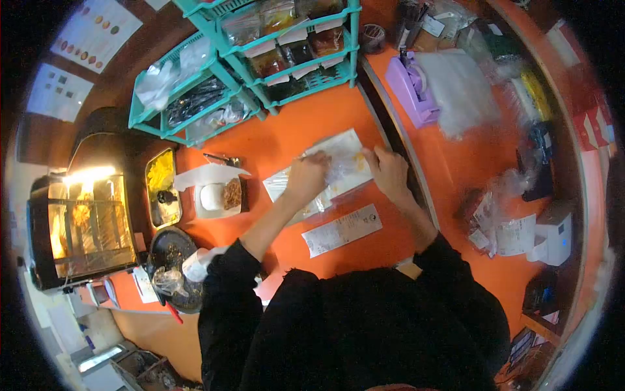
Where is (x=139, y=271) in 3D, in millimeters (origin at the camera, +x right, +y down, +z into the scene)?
(-878, 343, 654)

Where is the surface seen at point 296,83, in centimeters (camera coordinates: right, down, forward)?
(-6.7, -39.7, 58.4)

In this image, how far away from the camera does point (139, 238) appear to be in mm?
599

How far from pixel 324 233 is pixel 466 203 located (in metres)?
0.42

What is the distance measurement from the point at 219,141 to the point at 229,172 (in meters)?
0.14

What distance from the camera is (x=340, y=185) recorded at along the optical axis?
39.4 centimetres

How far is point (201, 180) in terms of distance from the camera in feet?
1.95

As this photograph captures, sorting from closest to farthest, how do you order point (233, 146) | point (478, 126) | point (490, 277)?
point (490, 277) < point (478, 126) < point (233, 146)

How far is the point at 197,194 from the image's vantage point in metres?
0.60

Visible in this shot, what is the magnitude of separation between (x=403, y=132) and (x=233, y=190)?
0.53 meters

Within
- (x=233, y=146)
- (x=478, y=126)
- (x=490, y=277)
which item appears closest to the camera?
(x=490, y=277)

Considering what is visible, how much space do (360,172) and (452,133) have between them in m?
0.33

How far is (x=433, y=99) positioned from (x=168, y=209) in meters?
1.01

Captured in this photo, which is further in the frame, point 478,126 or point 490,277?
point 478,126

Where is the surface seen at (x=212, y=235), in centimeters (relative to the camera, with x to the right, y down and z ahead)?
(-34.5, 11.0, 59.6)

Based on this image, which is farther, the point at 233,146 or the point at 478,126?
the point at 233,146

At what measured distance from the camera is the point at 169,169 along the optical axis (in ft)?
2.04

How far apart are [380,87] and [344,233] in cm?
44.4

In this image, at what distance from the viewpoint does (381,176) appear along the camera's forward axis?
13.78 inches

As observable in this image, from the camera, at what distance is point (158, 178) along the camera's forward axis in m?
0.63

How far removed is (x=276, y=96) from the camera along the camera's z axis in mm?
580

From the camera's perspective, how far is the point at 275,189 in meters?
0.40
